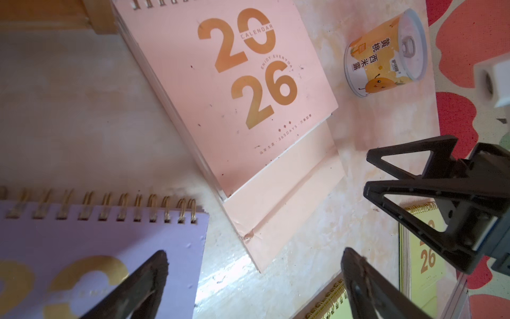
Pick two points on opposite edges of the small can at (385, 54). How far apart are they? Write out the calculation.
Actual size ~ 6.8 cm
Edges: (377, 27), (395, 86)
Size in pixels = sqrt((395 - 377)**2 + (86 - 27)**2) = 62 px
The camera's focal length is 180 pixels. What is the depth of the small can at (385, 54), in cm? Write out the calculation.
Distance = focal length * actual size / size in pixels = 180 * 6.8 / 62 = 19.7 cm
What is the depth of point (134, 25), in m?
0.11
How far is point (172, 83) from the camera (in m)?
0.12
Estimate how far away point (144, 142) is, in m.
0.12
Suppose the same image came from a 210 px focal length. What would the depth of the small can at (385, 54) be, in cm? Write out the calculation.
Distance = focal length * actual size / size in pixels = 210 * 6.8 / 62 = 23.0 cm
